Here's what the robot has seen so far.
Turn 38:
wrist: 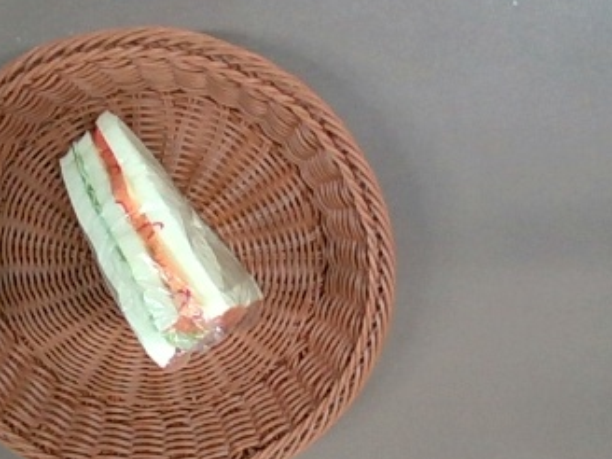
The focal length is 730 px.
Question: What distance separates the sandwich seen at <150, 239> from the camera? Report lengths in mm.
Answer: 375 mm.

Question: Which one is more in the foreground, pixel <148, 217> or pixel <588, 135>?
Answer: Pixel <148, 217>.

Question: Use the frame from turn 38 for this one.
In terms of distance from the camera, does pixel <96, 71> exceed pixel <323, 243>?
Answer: No.

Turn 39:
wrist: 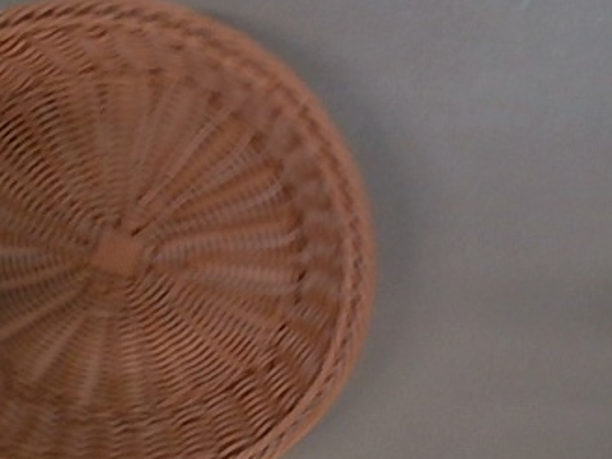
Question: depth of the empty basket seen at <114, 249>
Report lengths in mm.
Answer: 432 mm.

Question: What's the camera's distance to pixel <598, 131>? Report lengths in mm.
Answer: 443 mm.

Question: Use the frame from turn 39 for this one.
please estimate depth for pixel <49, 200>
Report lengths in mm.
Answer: 424 mm.

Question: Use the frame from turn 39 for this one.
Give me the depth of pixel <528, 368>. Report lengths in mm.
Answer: 474 mm.

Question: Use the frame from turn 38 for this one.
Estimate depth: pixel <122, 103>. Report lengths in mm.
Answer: 438 mm.

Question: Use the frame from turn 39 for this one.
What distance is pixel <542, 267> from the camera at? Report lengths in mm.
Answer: 460 mm.

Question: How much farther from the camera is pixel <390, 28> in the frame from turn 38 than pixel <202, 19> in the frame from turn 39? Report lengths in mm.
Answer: 91 mm.

